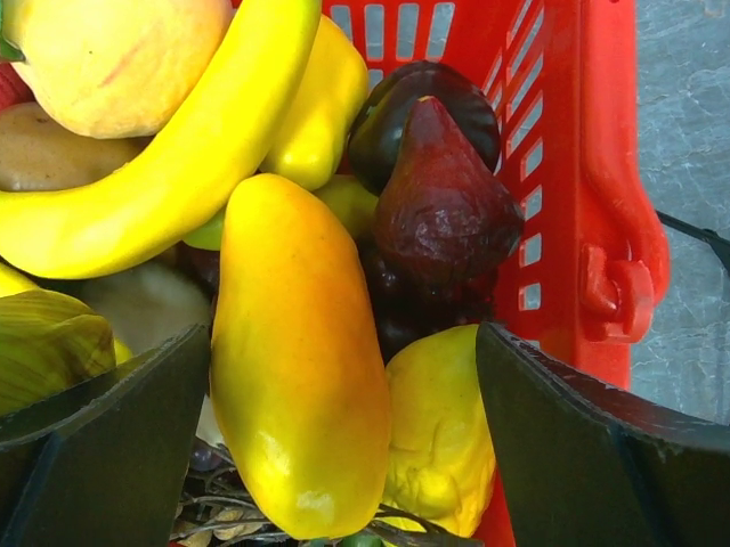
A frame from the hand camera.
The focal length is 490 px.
3D dist the yellow banana located at (140, 182) to the yellow-orange mango located at (293, 354):
7.9 cm
the spot at (392, 490) depth (from camera):
15.9 cm
depth reading for the lemon located at (444, 422):
15.2 cm
the dark red fig located at (444, 199) z distance from camera:
15.1 cm
the lemon located at (444, 422) → the dark red fig located at (444, 199) length:
6.8 cm
the yellow-orange mango located at (293, 354) range from camera:
12.4 cm
